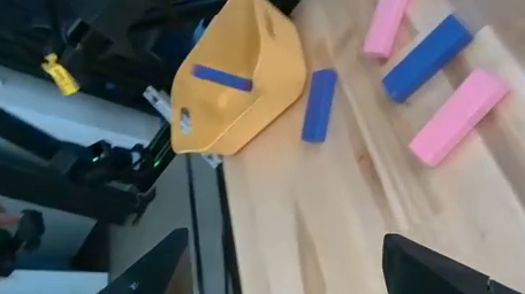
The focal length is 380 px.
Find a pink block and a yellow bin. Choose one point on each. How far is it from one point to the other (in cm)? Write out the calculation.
Pink block: pixel (481, 91), depth ≈ 26.1 cm
Yellow bin: pixel (248, 46), depth ≈ 51.2 cm
Gap across the image ≈ 22.3 cm
Depth gap = 51.2 − 26.1 = 25.1 cm
Total distance = √(gap across the image² + depth gap²) = √(22.3² + 25.1²) = 33.6 cm
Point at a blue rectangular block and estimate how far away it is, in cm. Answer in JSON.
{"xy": [202, 71], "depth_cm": 50.5}
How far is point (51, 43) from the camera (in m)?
0.354
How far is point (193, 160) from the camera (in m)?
2.637
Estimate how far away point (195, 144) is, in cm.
51.4
